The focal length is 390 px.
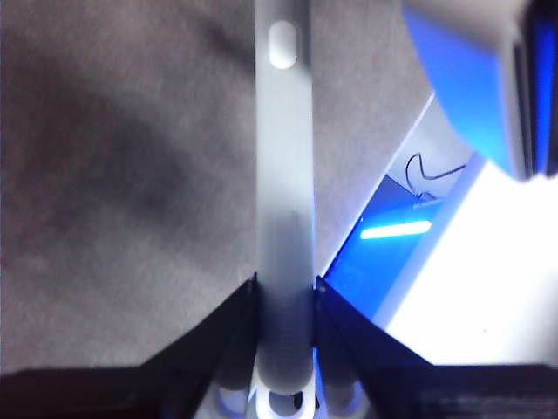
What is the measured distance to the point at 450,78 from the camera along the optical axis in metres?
0.117

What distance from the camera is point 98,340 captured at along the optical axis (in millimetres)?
212

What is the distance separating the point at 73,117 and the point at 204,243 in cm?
9.7

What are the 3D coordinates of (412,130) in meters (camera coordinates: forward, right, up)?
(0.249, 0.080, 0.050)

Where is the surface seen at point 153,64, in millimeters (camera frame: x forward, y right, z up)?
(220, -73, 81)

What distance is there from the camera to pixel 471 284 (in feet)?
0.823

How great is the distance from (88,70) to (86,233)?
88 millimetres

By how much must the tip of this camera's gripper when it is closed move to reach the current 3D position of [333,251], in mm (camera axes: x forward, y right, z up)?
(104, 29, 2)

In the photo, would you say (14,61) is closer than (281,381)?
No

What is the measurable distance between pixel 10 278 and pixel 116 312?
0.056 m

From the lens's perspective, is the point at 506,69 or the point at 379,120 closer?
the point at 506,69

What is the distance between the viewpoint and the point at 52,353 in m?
0.208

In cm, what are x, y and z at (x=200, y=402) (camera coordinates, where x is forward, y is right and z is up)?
(7.2, -1.5, -3.5)

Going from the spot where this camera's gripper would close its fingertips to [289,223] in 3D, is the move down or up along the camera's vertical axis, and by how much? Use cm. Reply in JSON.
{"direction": "up", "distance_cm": 2.3}

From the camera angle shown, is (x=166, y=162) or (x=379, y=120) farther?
(x=379, y=120)

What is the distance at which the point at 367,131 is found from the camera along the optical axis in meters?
0.242

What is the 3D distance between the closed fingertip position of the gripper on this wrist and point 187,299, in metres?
0.106

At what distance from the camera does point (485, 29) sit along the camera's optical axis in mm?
92

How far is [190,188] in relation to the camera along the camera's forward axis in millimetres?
222

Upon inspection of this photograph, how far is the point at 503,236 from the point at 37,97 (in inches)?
11.23

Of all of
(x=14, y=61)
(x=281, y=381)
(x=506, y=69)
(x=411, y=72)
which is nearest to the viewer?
(x=506, y=69)

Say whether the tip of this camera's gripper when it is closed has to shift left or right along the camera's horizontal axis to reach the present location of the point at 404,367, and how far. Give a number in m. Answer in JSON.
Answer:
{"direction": "right", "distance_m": 0.017}

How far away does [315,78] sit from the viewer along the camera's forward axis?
0.777ft

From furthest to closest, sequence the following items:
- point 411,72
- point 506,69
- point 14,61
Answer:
1. point 411,72
2. point 14,61
3. point 506,69

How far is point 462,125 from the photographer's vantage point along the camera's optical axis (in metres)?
0.127

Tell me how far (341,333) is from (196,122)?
0.166 metres

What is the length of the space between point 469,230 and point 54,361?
0.250 m
